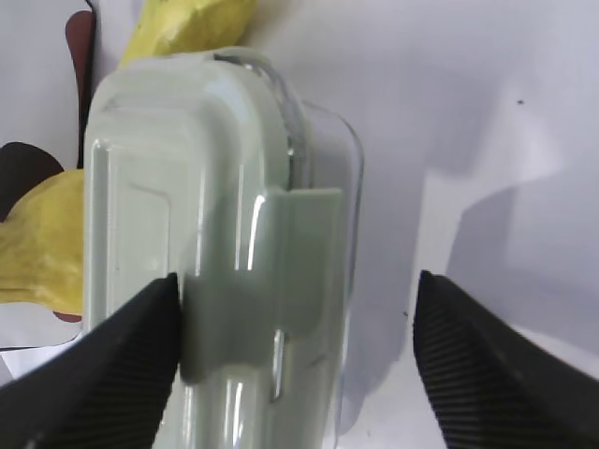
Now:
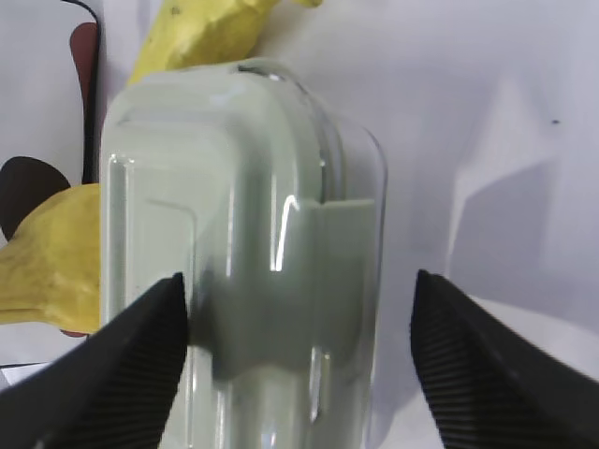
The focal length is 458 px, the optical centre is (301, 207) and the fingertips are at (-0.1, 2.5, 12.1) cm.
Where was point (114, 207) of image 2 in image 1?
[97, 191]
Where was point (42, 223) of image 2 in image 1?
[34, 205]
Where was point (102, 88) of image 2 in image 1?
[97, 74]
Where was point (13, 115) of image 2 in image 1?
[8, 101]
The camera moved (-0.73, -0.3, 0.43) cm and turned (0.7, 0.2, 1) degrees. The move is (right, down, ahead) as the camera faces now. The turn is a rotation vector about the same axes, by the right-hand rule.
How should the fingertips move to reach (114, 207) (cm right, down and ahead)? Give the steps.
In image 1: (97, 191)
Lens distortion: small
With the camera's turn undone = (97, 191) rotated by (-0.7, -0.2, -1) degrees = (95, 200)
Disparity in x = 95 - 114 = -19 px
Pixels from centre = 95 - 301 = -206 px
Depth = (focal length * move right - pixels from centre * move ahead) / disparity = (458 * (-0.73) - (-206) * 0.43) / (-19) = (-334.34 - (-88.58)) / (-19) = -245.76 / (-19) = 12.9 cm
Right of the camera = (x - centre x) * depth / focal length = (114 - 301) * 12.9 / 458 = -5.3 cm
Down from the camera = (y - centre y) * depth / focal length = (207 - 207) * 12.9 / 458 = 0.0 cm
Offset = (right, down, depth) - fingertips = (-5.3, 0.0, 12.9) - (-0.1, 2.5, 12.1) = (-5.2, -2.5, 0.8) cm
Between the fingers? no
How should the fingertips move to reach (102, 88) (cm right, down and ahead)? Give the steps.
In image 1: (97, 74)
Lens distortion: small
With the camera's turn undone = (97, 74) rotated by (-0.7, -0.2, -1) degrees = (94, 83)
Disparity in x = 94 - 102 = -8 px, too small to triangulate
Depth ≈ 30.2 cm
Right of the camera = (x - centre x) * depth / focal length = (102 - 301) * 30.2 / 458 = -13.1 cm
Down from the camera = (y - centre y) * depth / focal length = (88 - 207) * 30.2 / 458 = -7.8 cm
Offset = (right, down, depth) - fingertips = (-13.1, -7.8, 30.2) - (-0.1, 2.5, 12.1) = (-13.0, -10.3, 18.1) cm
Between the fingers? no
